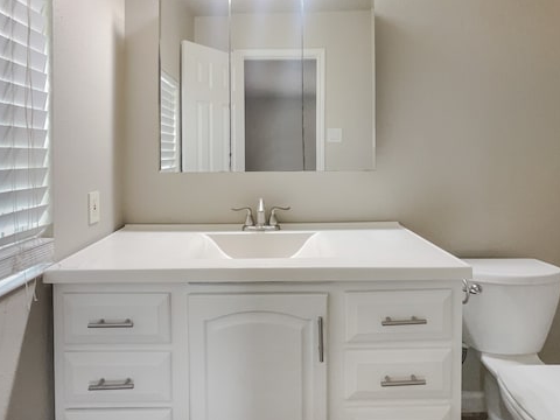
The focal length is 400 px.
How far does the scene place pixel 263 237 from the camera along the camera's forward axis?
159 cm

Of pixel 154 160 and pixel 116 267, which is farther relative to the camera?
pixel 154 160

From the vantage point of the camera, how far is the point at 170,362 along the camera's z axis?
1.13 m

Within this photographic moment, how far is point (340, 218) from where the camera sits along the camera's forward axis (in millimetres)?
1710

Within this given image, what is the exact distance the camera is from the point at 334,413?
1148mm

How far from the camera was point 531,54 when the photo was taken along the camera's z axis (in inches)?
63.1

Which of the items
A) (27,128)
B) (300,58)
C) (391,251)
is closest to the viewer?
(27,128)

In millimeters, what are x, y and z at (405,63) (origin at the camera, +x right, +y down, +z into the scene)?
(531, -620, 1635)

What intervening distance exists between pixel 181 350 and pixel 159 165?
0.84 metres

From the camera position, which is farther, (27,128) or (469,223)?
(469,223)

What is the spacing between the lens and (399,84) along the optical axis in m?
1.64

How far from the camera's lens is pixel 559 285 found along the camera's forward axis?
1.42m

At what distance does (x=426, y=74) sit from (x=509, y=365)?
3.79ft

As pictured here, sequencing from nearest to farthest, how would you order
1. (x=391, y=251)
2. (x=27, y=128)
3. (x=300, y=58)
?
(x=27, y=128)
(x=391, y=251)
(x=300, y=58)

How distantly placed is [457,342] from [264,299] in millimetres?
553

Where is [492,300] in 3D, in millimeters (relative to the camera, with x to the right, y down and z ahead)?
(765, 322, 1422)

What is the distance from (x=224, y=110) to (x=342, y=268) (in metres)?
0.89

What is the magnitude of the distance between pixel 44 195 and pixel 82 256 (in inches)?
9.0

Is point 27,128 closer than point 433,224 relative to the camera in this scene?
Yes

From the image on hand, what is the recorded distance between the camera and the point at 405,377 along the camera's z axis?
1.12 metres

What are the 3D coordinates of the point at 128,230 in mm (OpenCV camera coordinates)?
(-608, 79, 1674)

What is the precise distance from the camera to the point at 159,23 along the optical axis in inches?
64.5

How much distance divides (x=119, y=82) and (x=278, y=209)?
2.69 feet
